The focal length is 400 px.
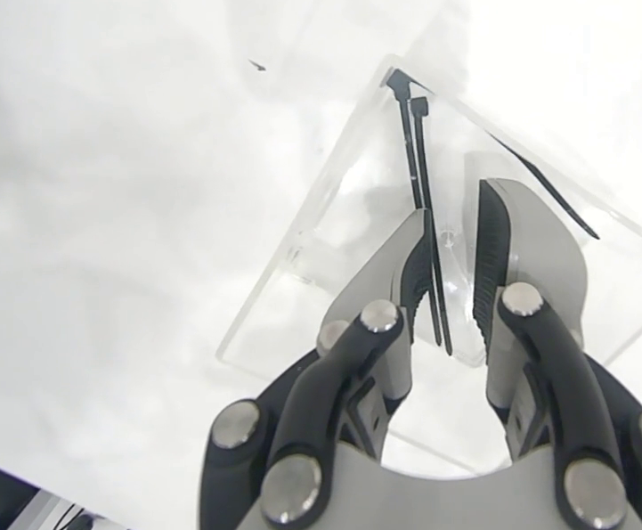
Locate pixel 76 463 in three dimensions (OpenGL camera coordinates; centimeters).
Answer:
(-10.6, -9.0, -25.0)

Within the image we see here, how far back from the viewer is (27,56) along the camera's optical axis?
144 millimetres

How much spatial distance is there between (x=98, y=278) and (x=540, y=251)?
0.535 feet

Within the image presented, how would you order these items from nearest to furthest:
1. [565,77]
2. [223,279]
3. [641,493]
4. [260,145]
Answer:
[641,493] < [565,77] < [260,145] < [223,279]

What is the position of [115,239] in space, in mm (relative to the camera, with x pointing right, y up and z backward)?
(-69, 12, -173)

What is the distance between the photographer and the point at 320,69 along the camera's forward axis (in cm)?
12.0

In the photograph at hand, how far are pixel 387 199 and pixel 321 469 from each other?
8.9 centimetres

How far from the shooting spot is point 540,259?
0.09m

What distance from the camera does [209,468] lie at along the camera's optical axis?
0.08 metres

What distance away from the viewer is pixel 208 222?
0.16m

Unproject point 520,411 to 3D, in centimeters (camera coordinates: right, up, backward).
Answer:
(4.0, -3.0, -7.6)

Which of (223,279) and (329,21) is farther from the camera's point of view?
(223,279)

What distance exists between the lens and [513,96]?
10.6cm

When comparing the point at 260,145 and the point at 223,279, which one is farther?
the point at 223,279

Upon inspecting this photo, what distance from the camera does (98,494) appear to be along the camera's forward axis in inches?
10.21

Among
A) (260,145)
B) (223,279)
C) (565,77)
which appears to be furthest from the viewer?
(223,279)

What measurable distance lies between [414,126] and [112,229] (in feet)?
0.38

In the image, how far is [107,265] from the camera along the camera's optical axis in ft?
0.59

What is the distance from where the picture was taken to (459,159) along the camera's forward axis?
0.12 m

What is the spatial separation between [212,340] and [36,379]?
0.08m

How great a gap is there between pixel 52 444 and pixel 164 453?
0.05 m

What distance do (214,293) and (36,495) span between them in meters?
0.59

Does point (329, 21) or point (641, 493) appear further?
point (329, 21)
